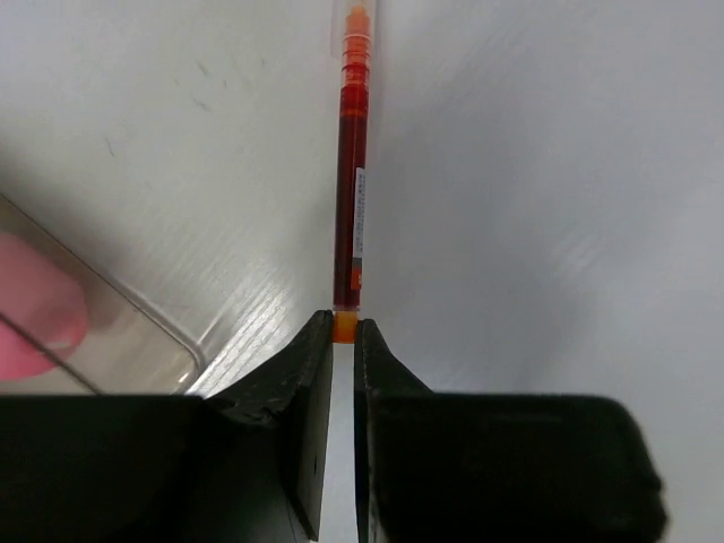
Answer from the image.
Ranking the point at (350, 84) and the point at (554, 327) by depth, the farther comes out as the point at (554, 327).
The distance between the lens and the point at (180, 380) is 0.181 m.
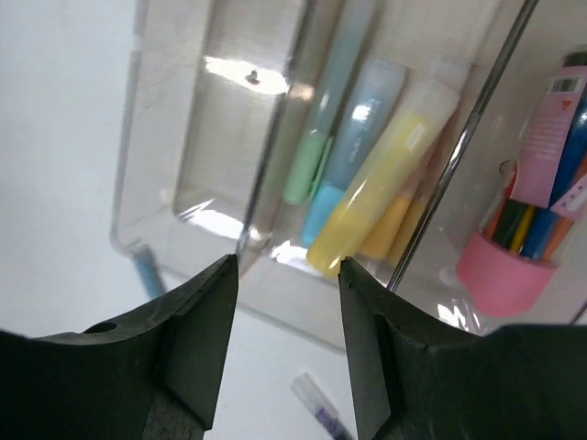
Ranking the point at (542, 165) and the point at (102, 276) by depth, the farther comes out as the point at (102, 276).
The distance between the lens and the point at (25, 60) is 0.257 m.
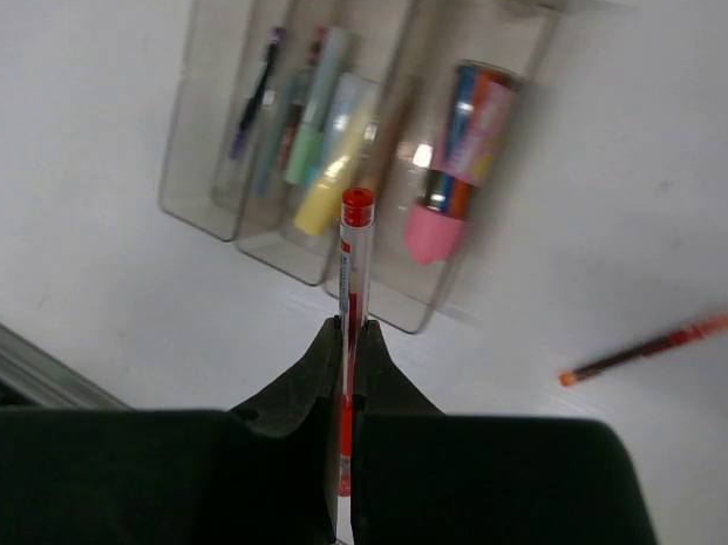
Ranking the point at (35, 234) and the point at (259, 270) by depth, the farther comes out as the point at (35, 234).
The distance between the lens and the point at (31, 69) is 0.476 m.
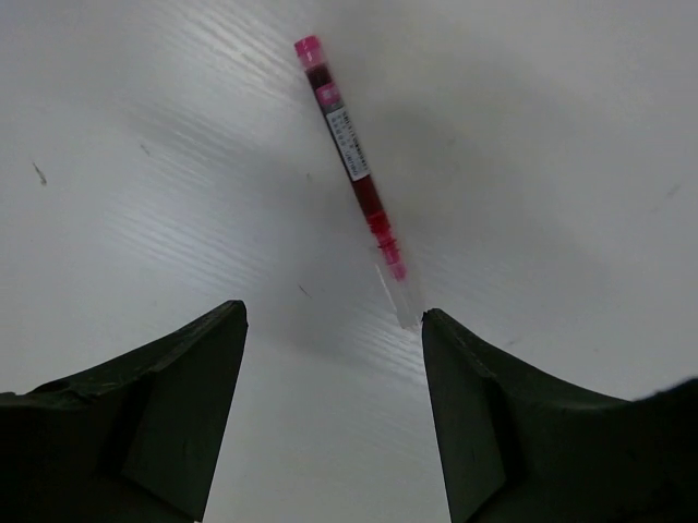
Ranking the point at (204, 397) and the point at (182, 220) by depth, the farther comes out as the point at (182, 220).
The distance between the lens and the point at (338, 345) is 0.227 m.
